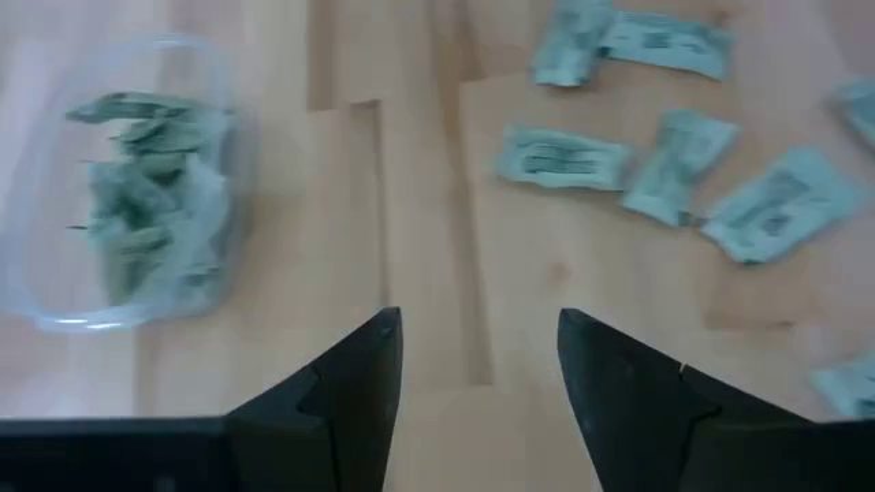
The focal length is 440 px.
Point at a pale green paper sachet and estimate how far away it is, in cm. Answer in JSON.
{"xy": [800, 197], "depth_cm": 18.4}
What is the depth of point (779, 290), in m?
0.178
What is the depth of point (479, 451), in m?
0.180
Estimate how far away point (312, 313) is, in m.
0.211
